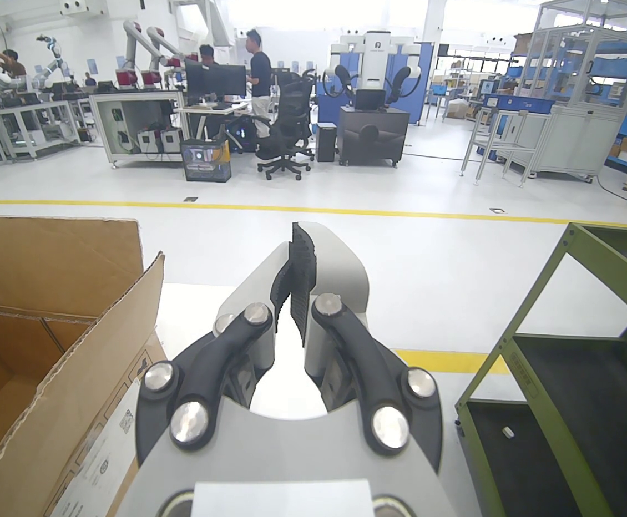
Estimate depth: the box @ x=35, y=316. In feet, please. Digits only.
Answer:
1.0
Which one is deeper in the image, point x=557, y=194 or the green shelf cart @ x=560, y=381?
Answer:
point x=557, y=194
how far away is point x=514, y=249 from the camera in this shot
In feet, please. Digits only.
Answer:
6.2
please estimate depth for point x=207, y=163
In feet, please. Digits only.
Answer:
9.1
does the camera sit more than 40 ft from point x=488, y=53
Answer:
Nope.
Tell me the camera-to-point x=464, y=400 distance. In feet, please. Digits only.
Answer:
2.8
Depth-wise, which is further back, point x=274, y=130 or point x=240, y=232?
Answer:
point x=274, y=130
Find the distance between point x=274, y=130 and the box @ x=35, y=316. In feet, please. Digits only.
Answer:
9.5
